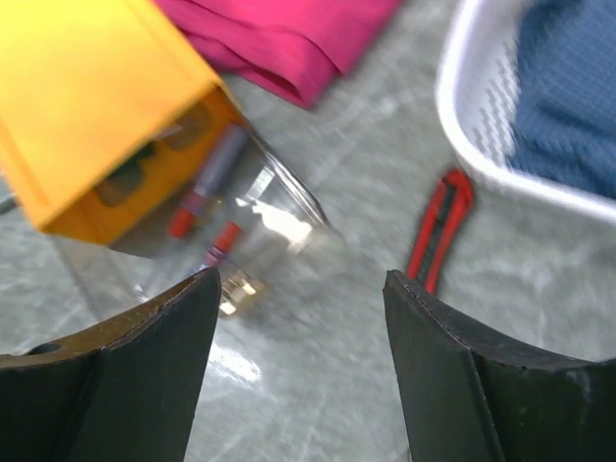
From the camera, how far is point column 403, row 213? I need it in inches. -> around 14.7 in
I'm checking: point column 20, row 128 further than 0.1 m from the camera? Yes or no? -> yes
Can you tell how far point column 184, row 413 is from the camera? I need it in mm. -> around 112 mm
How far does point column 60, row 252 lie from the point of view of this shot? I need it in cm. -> around 43.5 cm
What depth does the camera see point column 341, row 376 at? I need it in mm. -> around 355 mm
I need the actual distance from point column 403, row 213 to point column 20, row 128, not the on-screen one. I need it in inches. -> around 12.6 in
